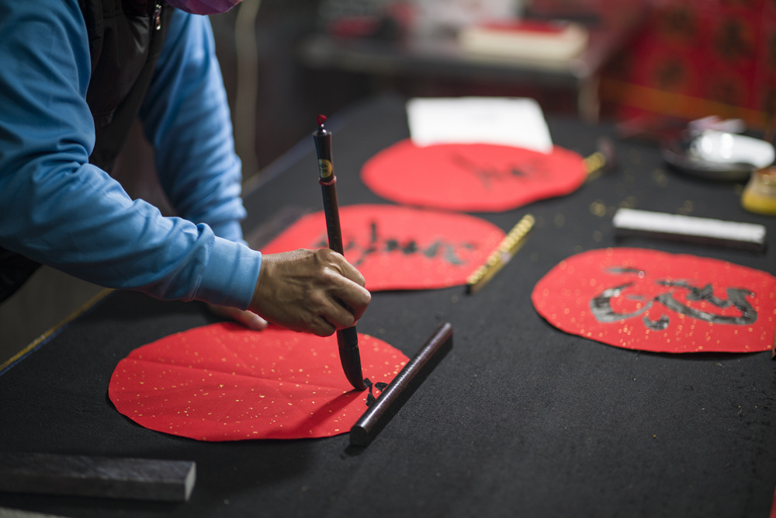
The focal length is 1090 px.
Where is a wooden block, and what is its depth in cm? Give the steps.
Pixel: (690, 229)
Edges: (612, 220), (764, 238)
Size in the image = √((764 - 612)² + (238 - 220)²) = 153 px
Actual size ≈ 22.0 cm
Depth = focal length × actual size / size in the image = 1090 × 22.0 / 153 = 156.7 cm
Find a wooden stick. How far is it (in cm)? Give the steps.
Pixel: (401, 387)
Edges: (353, 444), (451, 326)
Size in the image = √((451 - 353)² + (444 - 326)²) = 153 px
Actual size ≈ 17.3 cm
Depth = focal length × actual size / size in the image = 1090 × 17.3 / 153 = 123.2 cm
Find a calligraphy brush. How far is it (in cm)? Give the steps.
Pixel: (336, 245)
Edges: (320, 115), (355, 387)
Size in the image = √((355 - 320)² + (387 - 115)²) = 274 px
Actual size ≈ 30.3 cm
Depth = focal length × actual size / size in the image = 1090 × 30.3 / 274 = 120.5 cm
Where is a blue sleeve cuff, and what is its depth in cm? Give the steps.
Pixel: (230, 275)
Edges: (217, 304), (242, 244)
Size in the image = √((242 - 217)² + (304 - 244)²) = 65 px
Actual size ≈ 6.9 cm
Depth = focal length × actual size / size in the image = 1090 × 6.9 / 65 = 115.7 cm
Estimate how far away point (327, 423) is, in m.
1.196
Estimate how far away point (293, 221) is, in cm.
166.6
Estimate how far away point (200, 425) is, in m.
1.198
